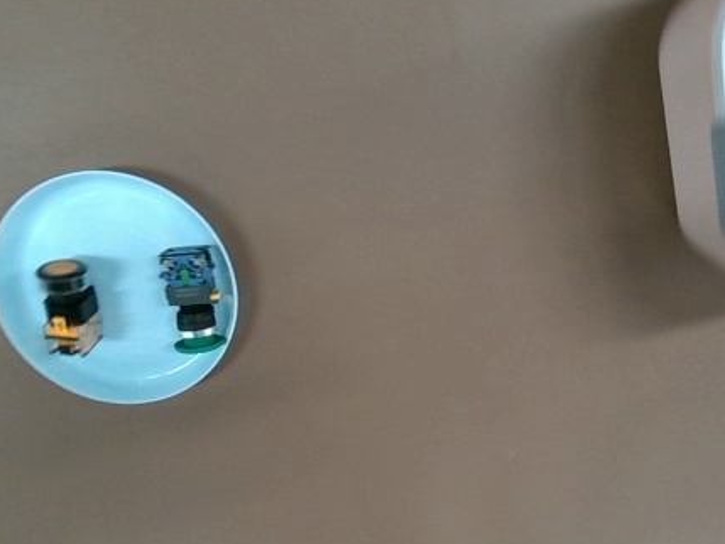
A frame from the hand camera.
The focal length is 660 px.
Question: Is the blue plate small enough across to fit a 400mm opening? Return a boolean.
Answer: True

